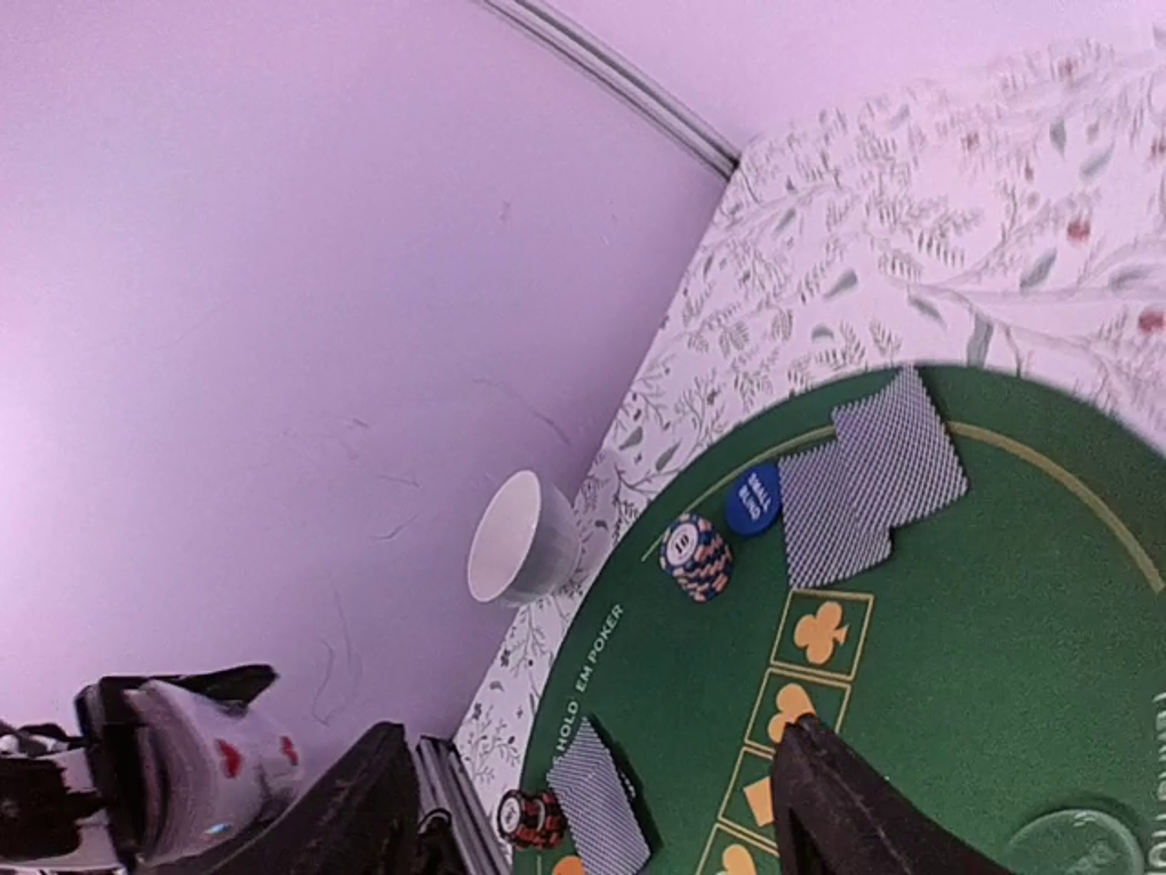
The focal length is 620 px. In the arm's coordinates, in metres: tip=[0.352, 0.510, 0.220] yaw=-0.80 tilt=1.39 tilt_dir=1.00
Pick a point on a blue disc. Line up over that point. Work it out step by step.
Blue disc: pixel (755, 500)
Where the gripper would land: (1002, 796)
Offset right in the picture ≈ -0.079 m
Offset up in the picture ≈ 0.216 m
Picture right, in the arm's axes = (cos(yaw), sin(yaw)) = (cos(-0.80), sin(-0.80)) = (0.697, -0.717)
Picture up, in the arm's axes = (-sin(yaw), cos(yaw)) = (0.717, 0.697)
Move = offset right * picture right + offset up * picture up = -0.079 * (0.697, -0.717) + 0.216 * (0.717, 0.697) = (0.100, 0.207) m
Goal = tip + move = (0.352, 0.510) + (0.100, 0.207) = (0.452, 0.717) m
Length of the move = sqrt(0.100^2 + 0.207^2) = 0.230 m
Lined up before the move (within 0.02 m)? 0.230 >= 0.02, so no
